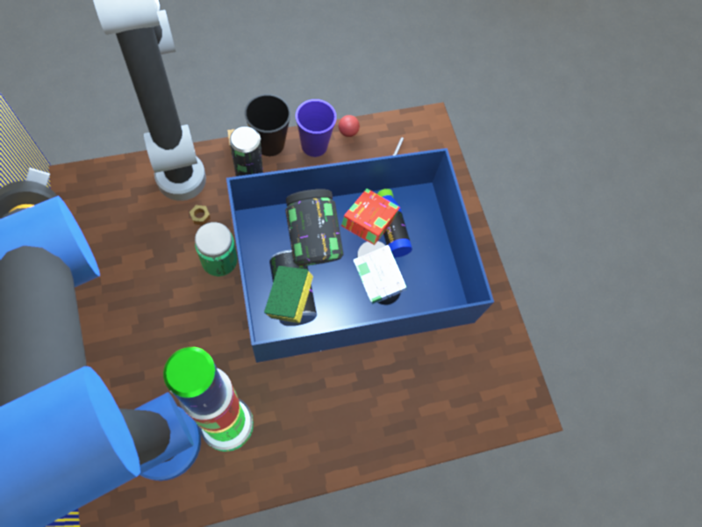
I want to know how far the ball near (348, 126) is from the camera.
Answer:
1.22 metres
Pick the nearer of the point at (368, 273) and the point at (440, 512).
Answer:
the point at (368, 273)
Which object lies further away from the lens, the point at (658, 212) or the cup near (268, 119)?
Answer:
the point at (658, 212)
